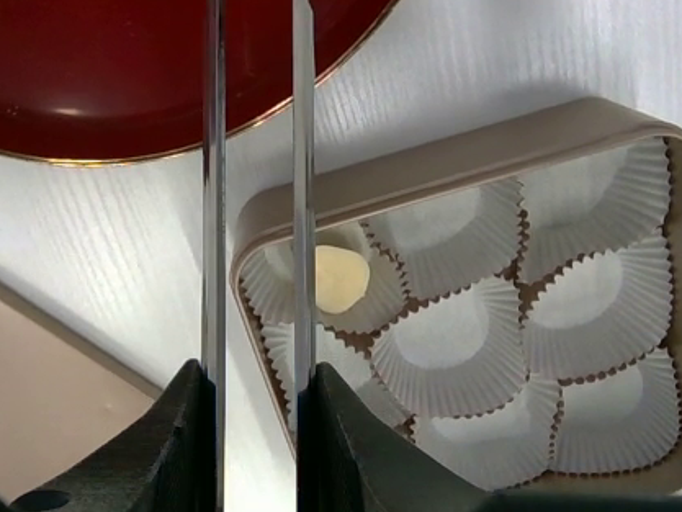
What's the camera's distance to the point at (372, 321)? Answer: 0.294 meters
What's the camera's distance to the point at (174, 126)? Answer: 0.267 meters
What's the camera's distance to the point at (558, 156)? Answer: 0.241 meters
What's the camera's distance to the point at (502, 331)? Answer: 0.308 meters
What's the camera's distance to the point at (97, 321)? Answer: 0.314 meters
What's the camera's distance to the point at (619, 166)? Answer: 0.294 meters
